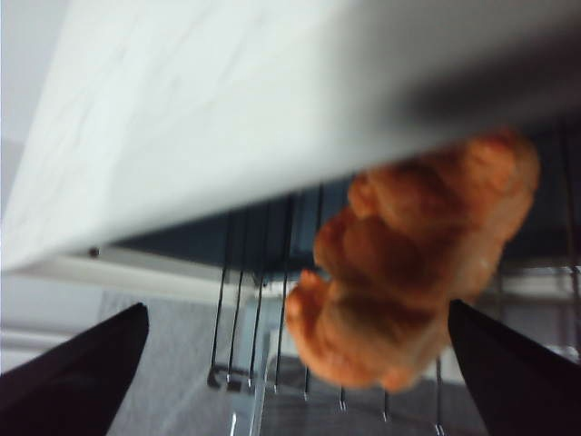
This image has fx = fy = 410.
the bread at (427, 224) distance (gripper tips) ... 2 inches
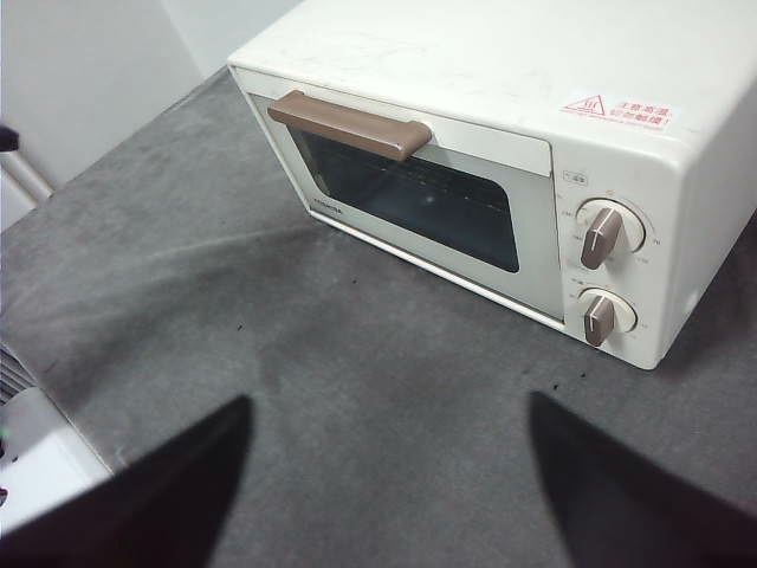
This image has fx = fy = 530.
the handle distance (gripper tips) ... 9 inches
